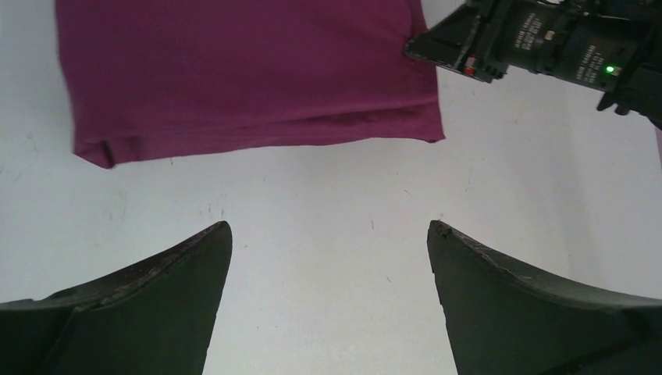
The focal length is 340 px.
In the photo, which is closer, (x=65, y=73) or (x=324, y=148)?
(x=65, y=73)

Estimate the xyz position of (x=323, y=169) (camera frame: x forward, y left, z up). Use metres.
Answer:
(0.400, 0.011, 0.023)

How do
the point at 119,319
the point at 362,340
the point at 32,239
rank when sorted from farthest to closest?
the point at 362,340 → the point at 32,239 → the point at 119,319

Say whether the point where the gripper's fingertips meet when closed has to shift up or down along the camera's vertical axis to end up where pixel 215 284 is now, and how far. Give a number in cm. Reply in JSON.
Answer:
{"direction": "down", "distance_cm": 1.9}

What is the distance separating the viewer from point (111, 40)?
0.992ft

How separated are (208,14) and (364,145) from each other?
22.2 centimetres

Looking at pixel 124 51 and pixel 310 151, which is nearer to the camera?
pixel 124 51

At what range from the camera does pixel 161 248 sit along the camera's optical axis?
32.9 centimetres

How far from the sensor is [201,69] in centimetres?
32.1

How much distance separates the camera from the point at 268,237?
367 millimetres

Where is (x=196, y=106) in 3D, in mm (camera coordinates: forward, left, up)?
(319, 130, 78)

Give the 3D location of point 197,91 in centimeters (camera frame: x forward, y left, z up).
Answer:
(32.0, 13.0, 9.3)

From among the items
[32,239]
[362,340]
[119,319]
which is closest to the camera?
[119,319]

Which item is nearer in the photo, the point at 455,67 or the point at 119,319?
the point at 119,319

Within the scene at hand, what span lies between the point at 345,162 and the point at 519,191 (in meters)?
0.287

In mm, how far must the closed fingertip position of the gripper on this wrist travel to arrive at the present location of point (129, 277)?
82

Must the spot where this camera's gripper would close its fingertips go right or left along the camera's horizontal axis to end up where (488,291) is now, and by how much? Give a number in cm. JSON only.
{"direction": "right", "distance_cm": 4.4}

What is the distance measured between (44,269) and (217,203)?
0.514 feet

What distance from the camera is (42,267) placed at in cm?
29.5

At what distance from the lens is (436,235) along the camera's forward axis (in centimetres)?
13.6

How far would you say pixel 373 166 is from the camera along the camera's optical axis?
424 mm

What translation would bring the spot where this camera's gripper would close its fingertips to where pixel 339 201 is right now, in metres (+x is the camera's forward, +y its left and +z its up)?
(0.253, -0.010, 0.003)

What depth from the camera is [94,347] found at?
64 mm

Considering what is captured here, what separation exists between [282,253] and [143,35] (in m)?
0.252

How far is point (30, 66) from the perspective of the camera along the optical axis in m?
0.311

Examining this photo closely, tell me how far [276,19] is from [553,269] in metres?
0.523

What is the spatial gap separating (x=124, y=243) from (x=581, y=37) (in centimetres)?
44.3
